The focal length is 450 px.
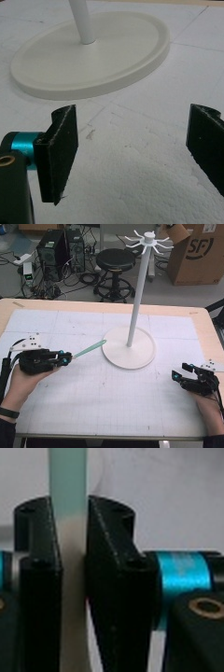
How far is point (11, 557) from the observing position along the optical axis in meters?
0.084

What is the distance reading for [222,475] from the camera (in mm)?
416

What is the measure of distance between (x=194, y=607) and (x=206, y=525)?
11.19 inches

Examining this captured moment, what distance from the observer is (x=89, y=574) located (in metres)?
0.096

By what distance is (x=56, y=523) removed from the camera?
98 mm

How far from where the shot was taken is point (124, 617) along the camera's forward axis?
0.260 feet

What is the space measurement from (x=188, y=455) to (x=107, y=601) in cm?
36.9

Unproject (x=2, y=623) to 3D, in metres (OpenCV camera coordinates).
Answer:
(-0.016, 0.009, 0.064)

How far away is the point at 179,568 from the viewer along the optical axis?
0.274 ft

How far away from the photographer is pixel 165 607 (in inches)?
3.21

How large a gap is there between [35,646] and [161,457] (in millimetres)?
357

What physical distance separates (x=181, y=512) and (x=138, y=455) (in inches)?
3.25

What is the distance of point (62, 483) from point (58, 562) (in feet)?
0.098

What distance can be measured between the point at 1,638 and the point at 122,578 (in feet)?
0.080

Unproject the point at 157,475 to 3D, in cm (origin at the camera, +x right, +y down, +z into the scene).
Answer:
(3.7, -7.2, 38.8)

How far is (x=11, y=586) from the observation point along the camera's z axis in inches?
3.13

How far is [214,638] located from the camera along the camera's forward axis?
0.068 m

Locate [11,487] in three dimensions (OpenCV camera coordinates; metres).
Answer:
(-0.070, -0.050, 0.301)
